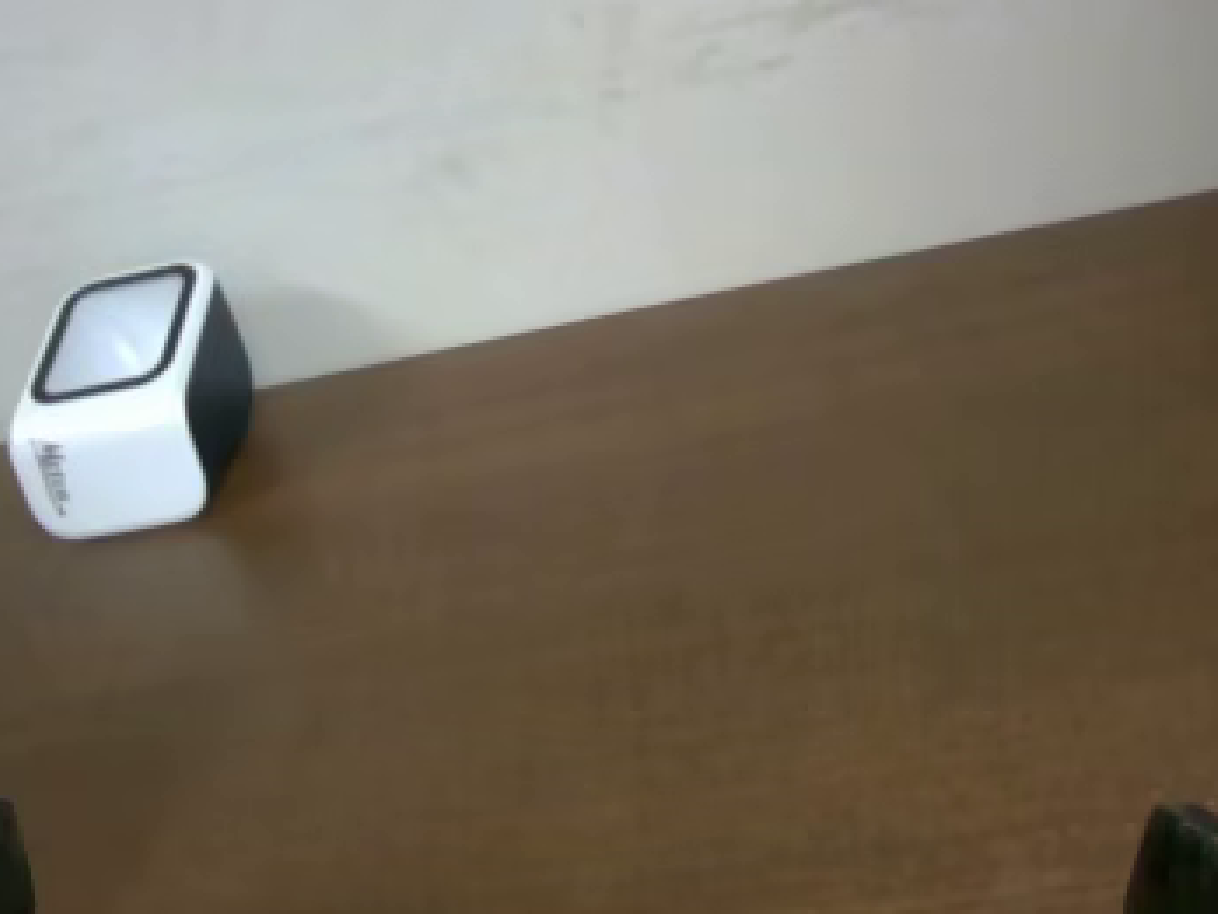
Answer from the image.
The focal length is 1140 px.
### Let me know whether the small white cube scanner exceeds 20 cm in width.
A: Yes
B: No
B

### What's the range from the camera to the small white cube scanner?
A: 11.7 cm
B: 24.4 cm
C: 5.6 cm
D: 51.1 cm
D

